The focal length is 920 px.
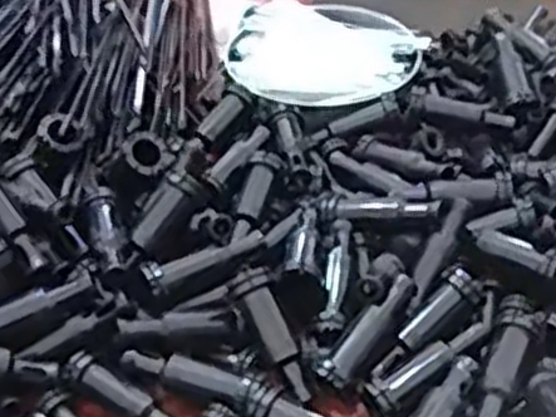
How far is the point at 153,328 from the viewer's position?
16.89 inches

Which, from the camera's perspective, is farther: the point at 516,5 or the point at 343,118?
the point at 516,5

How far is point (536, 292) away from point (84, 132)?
25.7 cm

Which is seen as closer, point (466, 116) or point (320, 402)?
point (320, 402)

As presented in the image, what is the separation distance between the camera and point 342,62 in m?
0.612

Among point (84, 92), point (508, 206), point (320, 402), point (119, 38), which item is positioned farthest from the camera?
point (119, 38)

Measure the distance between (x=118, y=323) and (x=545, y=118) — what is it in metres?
0.278

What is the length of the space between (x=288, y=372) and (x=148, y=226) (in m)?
0.111

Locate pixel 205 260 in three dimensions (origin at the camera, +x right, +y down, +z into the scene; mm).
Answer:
(-36, 26, 465)

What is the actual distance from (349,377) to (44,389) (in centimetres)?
13.8

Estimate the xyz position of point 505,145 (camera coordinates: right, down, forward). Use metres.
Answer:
(0.139, -0.039, 0.561)

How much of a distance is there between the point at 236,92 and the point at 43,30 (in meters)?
0.125

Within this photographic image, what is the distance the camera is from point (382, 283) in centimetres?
43.9

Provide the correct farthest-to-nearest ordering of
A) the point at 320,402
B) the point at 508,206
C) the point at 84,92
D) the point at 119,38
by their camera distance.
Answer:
the point at 119,38, the point at 84,92, the point at 508,206, the point at 320,402

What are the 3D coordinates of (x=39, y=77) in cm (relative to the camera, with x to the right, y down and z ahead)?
(-13.9, -7.6, 55.8)

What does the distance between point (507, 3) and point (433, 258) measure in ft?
0.927

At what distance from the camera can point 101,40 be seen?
60.8 cm

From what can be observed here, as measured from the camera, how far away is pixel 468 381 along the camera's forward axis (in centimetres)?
40.0

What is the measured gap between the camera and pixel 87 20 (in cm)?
62.1

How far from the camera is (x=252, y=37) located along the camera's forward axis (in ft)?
2.124

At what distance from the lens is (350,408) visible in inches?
16.80

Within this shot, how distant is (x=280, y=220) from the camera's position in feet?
1.678

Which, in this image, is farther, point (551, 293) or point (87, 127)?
point (87, 127)
